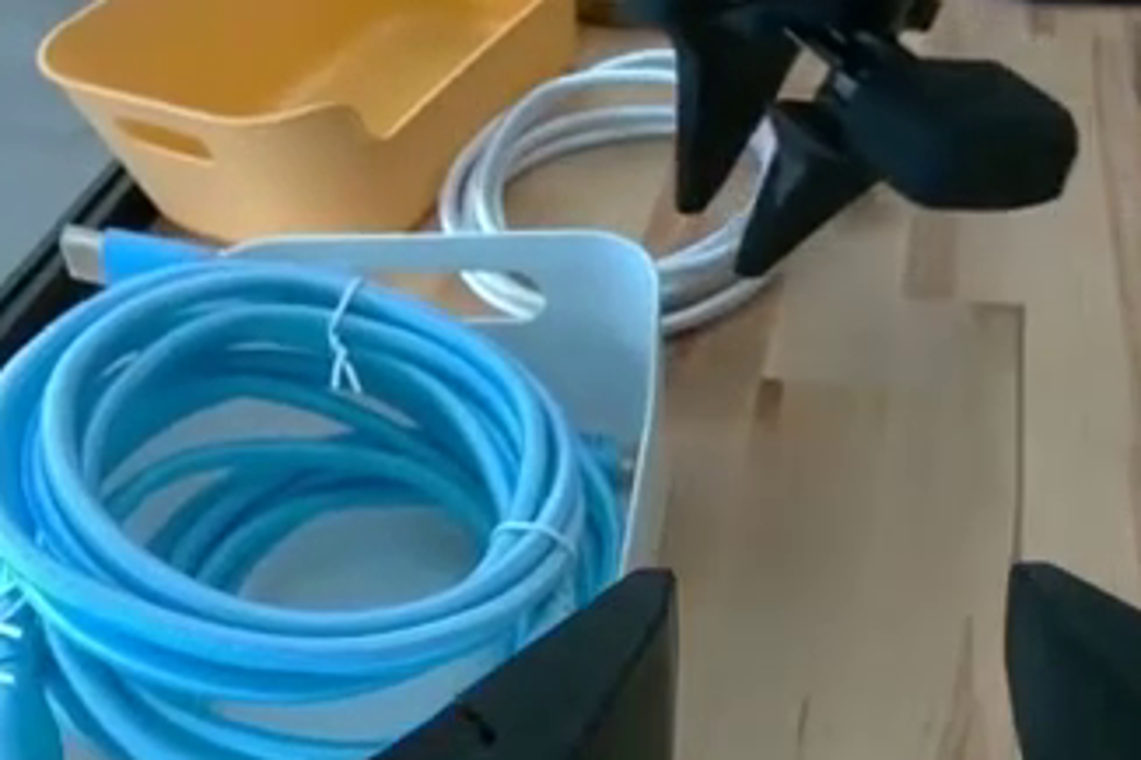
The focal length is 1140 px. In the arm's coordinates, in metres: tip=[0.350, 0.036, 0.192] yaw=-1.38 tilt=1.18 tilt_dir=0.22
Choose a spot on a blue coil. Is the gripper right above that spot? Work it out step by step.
Blue coil: at (274, 485)
Spot straight below the gripper: below the picture
Error right in the picture ≈ -0.146 m
Error up in the picture ≈ 0.144 m
Picture right, in the arm's axes = (cos(yaw), sin(yaw)) = (cos(-1.38), sin(-1.38)) = (0.190, -0.982)
Picture up, in the arm's axes = (-sin(yaw), cos(yaw)) = (0.982, 0.190)
Move = error right · picture right + error up · picture up = -0.146 · (0.190, -0.982) + 0.144 · (0.982, 0.190) = (0.114, 0.171) m
Target = tip + move = (0.350, 0.036) + (0.114, 0.171) = (0.464, 0.207) m
Distance to move = √(0.114² + 0.171²) = 0.206 m
Lined up (within 0.02 m)? 0.206 ≥ 0.02, so no
